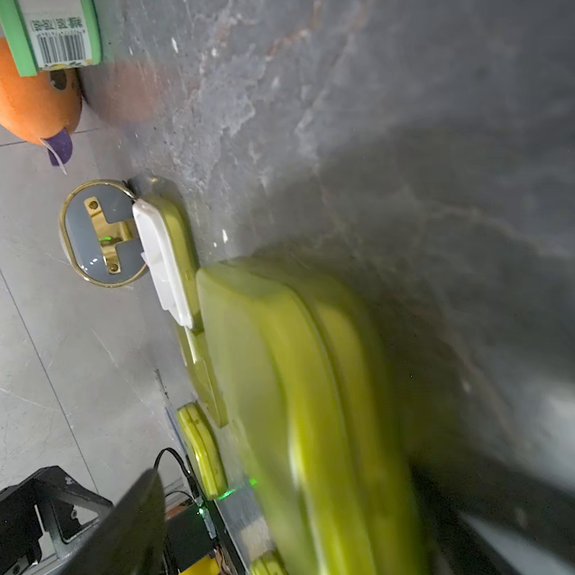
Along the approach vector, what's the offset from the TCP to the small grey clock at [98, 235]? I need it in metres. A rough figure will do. Roughly 0.22m.
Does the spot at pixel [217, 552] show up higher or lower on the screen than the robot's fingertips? Lower.
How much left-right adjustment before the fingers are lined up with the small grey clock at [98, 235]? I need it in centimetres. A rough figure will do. Left: 15cm.
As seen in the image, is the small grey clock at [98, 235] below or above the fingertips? Above.
